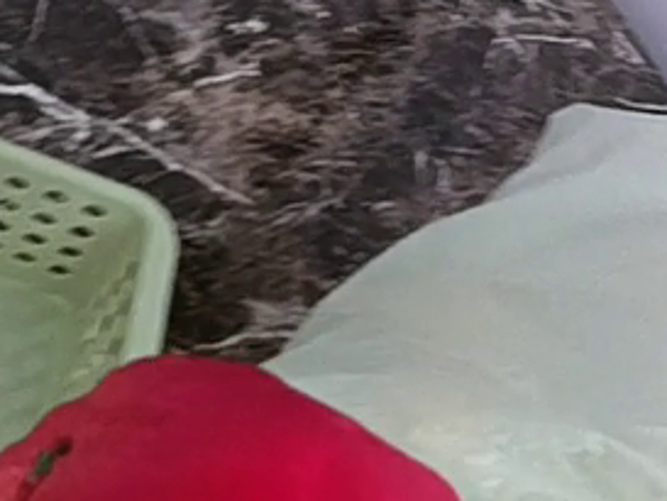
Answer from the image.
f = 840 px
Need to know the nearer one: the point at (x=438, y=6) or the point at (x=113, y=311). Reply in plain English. The point at (x=113, y=311) is nearer.
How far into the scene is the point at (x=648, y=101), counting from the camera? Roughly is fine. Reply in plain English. It's roughly 71 cm from the lens.
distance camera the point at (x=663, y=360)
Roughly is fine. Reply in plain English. 25 cm, roughly.
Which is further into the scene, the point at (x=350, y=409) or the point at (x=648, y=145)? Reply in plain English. It would be the point at (x=648, y=145).
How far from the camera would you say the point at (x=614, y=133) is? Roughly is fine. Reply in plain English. Around 36 cm.
